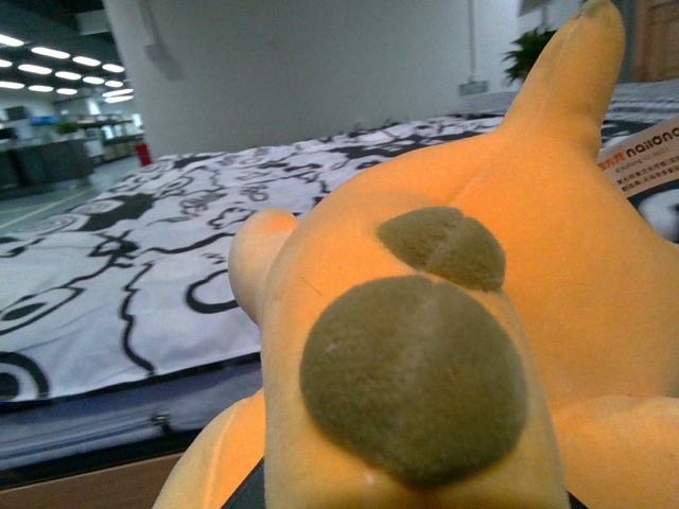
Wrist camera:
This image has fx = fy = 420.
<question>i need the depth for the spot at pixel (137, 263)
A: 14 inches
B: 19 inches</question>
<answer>B</answer>
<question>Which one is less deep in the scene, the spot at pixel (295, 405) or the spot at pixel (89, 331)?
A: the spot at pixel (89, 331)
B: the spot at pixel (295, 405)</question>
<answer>B</answer>
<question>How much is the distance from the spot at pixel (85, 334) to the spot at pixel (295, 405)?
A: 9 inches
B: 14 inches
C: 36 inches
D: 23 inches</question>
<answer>B</answer>
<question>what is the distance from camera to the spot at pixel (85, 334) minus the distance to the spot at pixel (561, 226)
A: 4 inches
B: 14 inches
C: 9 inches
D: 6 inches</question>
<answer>C</answer>
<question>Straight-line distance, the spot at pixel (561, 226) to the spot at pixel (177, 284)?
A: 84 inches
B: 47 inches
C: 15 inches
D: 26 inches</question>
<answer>C</answer>
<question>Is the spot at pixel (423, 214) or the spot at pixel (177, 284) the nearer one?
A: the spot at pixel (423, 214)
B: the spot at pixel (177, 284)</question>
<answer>A</answer>
